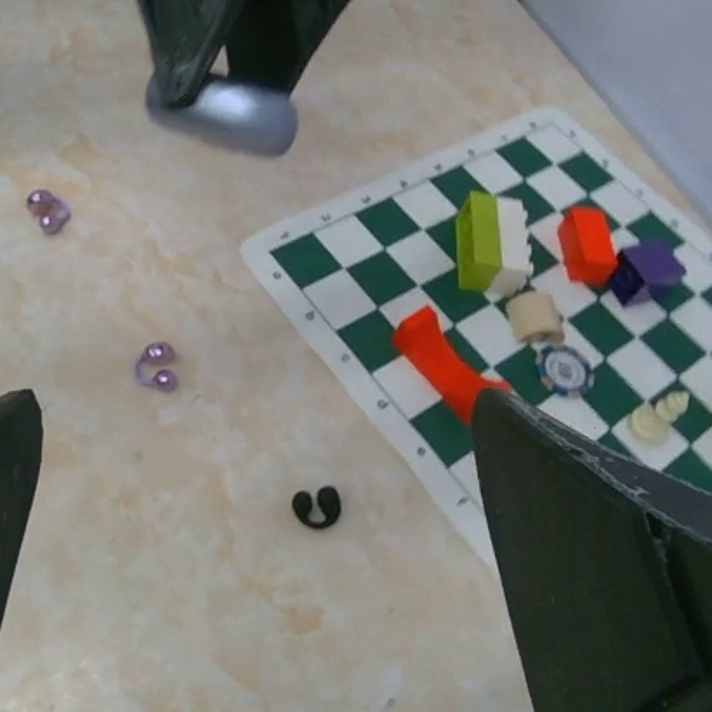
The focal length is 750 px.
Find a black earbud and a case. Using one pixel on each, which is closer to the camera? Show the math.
Black earbud: pixel (315, 504), depth: about 42.0 cm
Case: pixel (223, 113), depth: about 28.6 cm
Compare the depths: 28.6 < 42.0
Answer: case
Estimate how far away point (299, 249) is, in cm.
52.2
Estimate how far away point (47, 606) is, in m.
0.371
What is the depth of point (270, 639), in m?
0.378
